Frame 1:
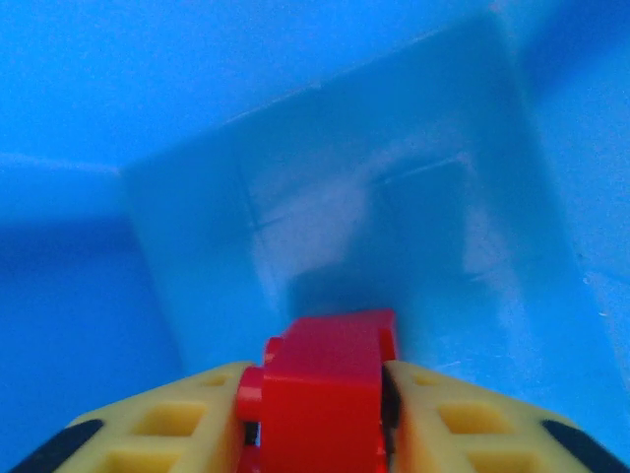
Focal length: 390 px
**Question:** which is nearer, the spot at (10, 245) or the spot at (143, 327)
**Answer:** The spot at (10, 245).

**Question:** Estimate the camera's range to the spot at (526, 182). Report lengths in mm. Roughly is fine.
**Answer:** 101 millimetres.

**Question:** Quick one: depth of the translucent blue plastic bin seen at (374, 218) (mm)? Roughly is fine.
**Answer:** 111 millimetres.

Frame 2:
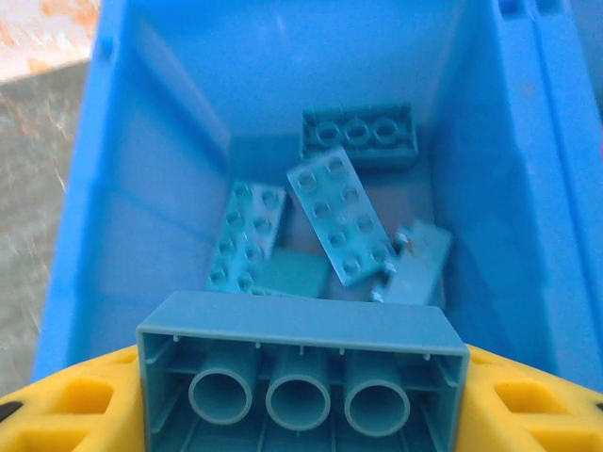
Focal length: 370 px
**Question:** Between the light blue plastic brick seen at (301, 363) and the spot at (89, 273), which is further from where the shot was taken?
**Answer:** The spot at (89, 273).

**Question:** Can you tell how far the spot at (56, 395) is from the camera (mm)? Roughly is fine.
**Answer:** 69 millimetres.

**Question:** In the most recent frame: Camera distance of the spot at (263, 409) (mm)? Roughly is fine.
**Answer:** 90 millimetres.

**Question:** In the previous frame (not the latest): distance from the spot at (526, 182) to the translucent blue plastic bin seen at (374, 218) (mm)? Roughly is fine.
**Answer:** 41 millimetres.

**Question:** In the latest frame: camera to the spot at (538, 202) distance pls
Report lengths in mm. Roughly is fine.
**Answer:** 97 millimetres.

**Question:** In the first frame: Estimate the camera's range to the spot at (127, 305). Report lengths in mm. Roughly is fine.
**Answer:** 123 millimetres.

